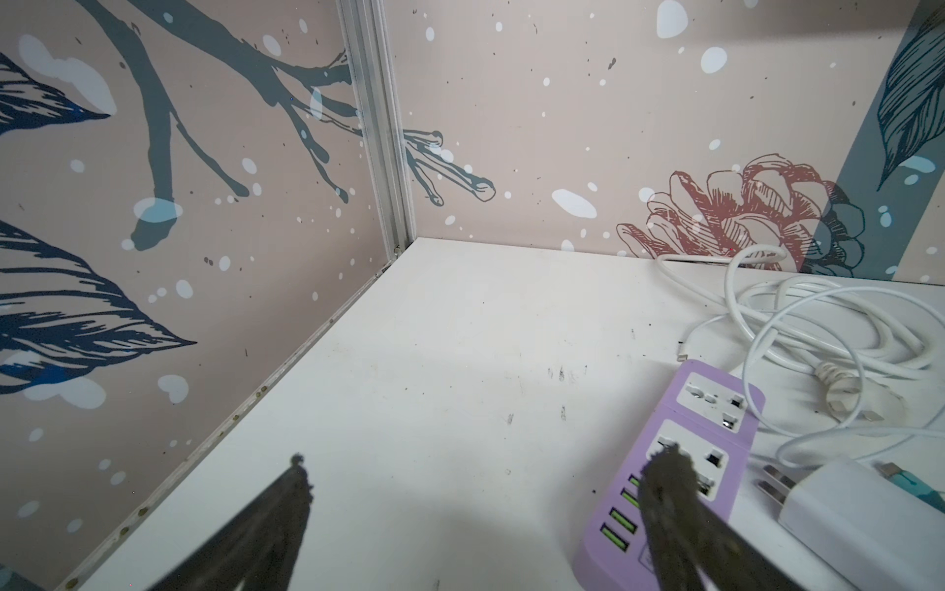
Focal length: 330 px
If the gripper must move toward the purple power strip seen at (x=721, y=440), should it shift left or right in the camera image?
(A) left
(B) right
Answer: B
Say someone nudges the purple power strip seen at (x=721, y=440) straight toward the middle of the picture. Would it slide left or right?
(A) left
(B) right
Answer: A
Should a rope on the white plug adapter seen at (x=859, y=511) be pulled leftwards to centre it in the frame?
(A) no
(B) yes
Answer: B
